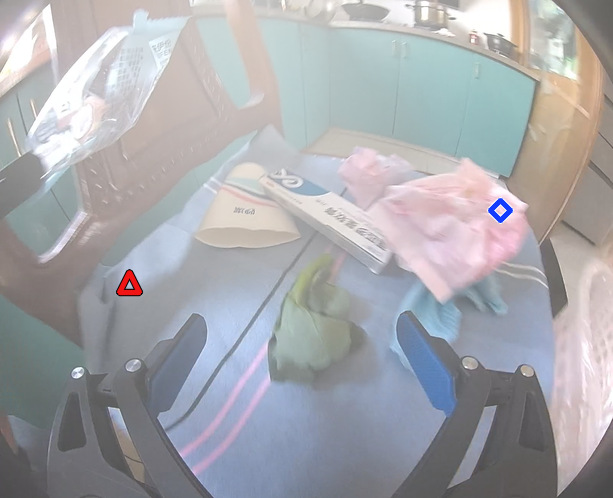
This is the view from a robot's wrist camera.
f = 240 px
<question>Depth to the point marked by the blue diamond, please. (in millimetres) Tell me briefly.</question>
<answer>About 122 mm from the camera.</answer>
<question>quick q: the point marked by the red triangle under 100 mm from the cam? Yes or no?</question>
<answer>no</answer>
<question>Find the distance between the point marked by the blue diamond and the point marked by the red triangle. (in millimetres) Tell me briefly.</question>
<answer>Looks like 331 mm.</answer>
